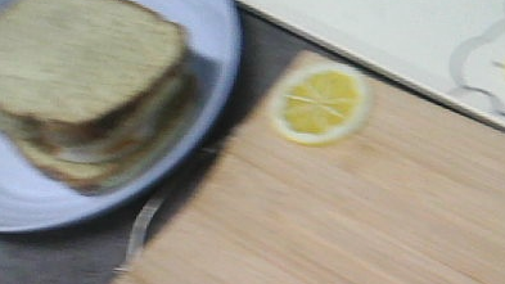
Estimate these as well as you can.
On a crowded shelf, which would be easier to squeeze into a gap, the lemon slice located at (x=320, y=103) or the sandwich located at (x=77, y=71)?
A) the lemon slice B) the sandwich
A) the lemon slice
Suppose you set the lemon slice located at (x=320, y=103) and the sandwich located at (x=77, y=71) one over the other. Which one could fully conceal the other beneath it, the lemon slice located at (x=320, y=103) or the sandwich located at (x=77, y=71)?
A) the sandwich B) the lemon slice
A) the sandwich
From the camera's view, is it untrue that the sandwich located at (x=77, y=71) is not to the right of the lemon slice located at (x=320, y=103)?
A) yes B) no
B) no
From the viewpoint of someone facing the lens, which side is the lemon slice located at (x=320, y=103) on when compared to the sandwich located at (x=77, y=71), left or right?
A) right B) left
B) left
